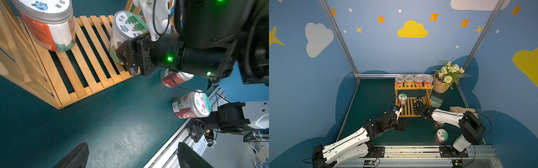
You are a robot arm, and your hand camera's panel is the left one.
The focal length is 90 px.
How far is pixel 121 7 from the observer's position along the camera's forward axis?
37.1cm

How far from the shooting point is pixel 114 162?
227mm

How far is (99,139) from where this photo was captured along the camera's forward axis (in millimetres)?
224

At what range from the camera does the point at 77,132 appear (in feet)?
0.688

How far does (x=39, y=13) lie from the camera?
0.142 meters

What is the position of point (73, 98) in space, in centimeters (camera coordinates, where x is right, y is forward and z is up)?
(-12.9, 20.7, -1.5)

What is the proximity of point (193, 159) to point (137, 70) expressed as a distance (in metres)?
0.154

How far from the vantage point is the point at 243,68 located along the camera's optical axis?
10.7 cm

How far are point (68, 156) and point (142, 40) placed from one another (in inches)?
6.27

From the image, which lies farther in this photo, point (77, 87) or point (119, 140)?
point (119, 140)

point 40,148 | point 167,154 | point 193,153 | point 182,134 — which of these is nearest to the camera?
point 193,153

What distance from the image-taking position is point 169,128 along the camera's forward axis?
32.3cm

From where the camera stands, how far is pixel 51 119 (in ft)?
0.645

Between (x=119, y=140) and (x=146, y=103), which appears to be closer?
(x=119, y=140)

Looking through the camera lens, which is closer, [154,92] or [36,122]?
[36,122]

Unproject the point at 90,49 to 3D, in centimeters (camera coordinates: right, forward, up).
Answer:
(-11.3, 25.1, 10.4)

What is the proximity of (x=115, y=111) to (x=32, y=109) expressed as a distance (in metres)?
0.171

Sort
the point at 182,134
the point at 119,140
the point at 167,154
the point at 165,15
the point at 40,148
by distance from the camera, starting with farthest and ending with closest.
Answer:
the point at 182,134 → the point at 167,154 → the point at 119,140 → the point at 40,148 → the point at 165,15

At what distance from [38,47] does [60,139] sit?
19.0cm

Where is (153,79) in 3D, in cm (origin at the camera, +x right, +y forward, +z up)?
(7.6, 34.7, 3.8)

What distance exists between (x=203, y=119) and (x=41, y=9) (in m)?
0.525

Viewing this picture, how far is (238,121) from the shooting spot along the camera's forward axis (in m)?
0.277

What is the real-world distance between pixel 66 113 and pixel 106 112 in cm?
8.5
